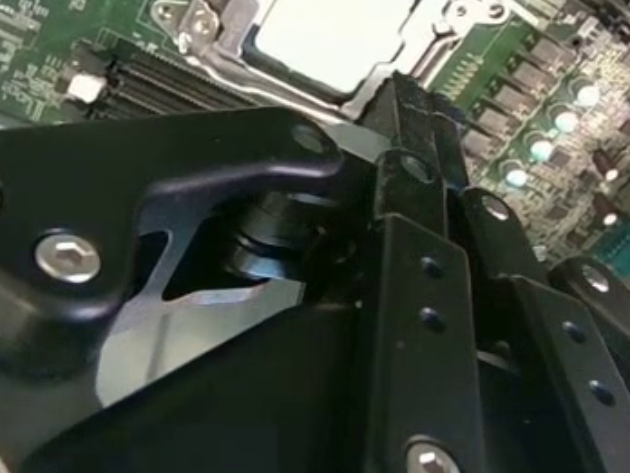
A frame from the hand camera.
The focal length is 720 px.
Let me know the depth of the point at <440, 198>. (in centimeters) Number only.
11.7
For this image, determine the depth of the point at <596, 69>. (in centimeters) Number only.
24.5
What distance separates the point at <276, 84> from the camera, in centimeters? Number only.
24.4
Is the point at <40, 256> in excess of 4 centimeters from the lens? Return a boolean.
True
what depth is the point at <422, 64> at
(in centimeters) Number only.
23.8
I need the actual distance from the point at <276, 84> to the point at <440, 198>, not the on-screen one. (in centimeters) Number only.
13.8
